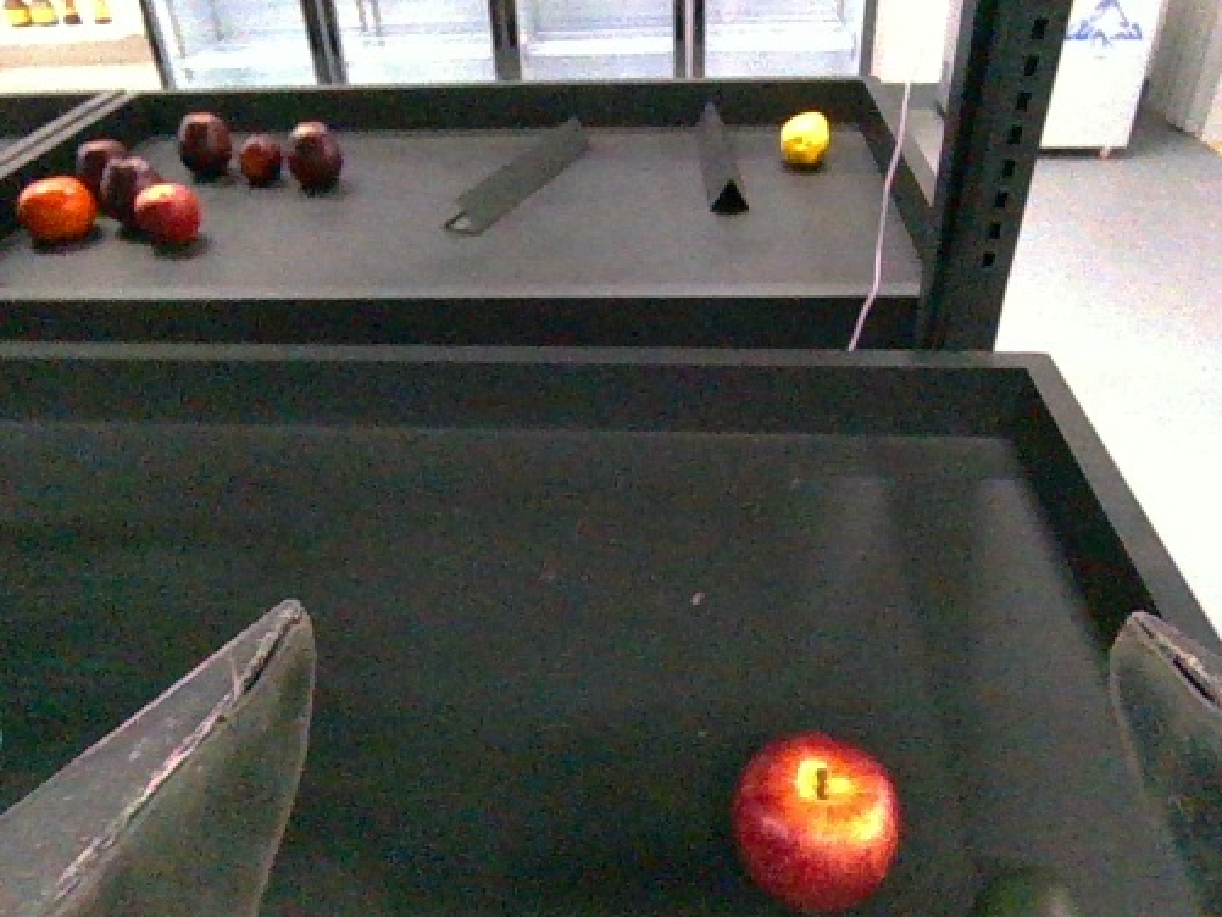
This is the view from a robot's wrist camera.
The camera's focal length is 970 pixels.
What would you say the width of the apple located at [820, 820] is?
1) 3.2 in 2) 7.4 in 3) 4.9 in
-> 1) 3.2 in
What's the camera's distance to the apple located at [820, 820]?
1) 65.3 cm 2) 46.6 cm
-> 2) 46.6 cm
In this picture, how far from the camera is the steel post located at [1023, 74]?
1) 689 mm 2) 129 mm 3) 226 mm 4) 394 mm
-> 1) 689 mm
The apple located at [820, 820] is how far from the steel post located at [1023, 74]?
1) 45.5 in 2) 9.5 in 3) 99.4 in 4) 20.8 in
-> 4) 20.8 in
